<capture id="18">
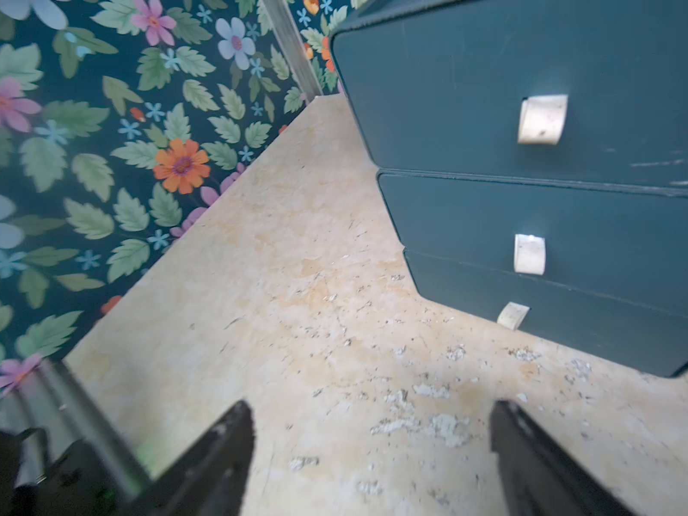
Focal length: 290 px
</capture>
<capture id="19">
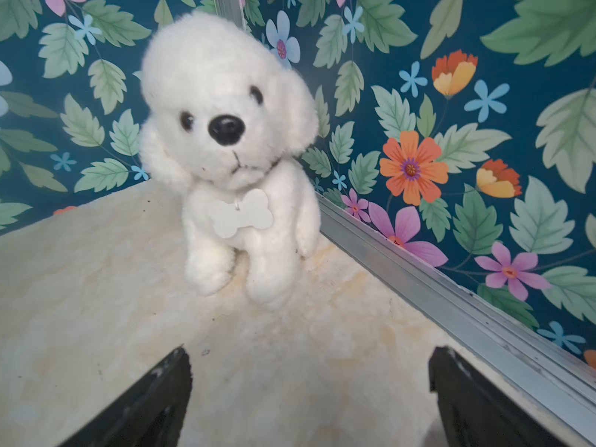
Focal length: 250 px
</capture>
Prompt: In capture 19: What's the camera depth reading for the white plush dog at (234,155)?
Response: About 0.172 metres

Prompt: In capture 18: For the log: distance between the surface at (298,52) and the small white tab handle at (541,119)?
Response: About 0.752 metres

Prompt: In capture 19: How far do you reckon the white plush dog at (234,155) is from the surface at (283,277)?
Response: About 0.120 metres

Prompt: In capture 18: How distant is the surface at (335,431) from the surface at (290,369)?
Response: About 0.076 metres

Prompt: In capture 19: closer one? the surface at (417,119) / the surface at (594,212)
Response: The surface at (594,212)

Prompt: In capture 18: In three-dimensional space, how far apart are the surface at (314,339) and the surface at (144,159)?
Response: About 0.472 metres

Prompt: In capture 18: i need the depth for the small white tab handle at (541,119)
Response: About 0.099 metres

